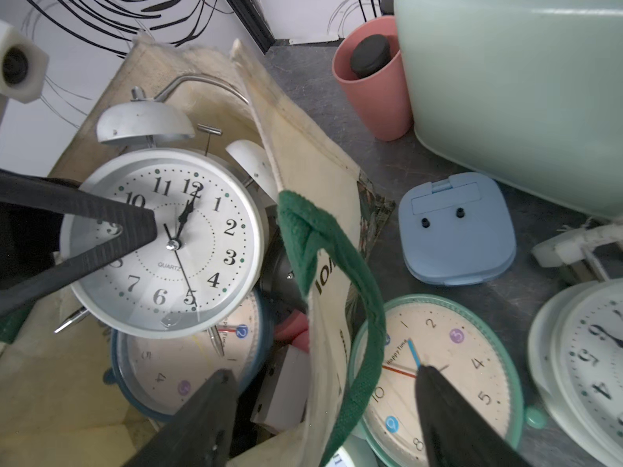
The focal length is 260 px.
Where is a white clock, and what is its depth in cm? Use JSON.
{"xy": [174, 287], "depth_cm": 16.1}
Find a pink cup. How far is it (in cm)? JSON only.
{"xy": [376, 94], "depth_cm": 26.6}
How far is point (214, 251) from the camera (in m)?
0.164
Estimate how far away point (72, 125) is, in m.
0.445
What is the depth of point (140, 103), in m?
0.154
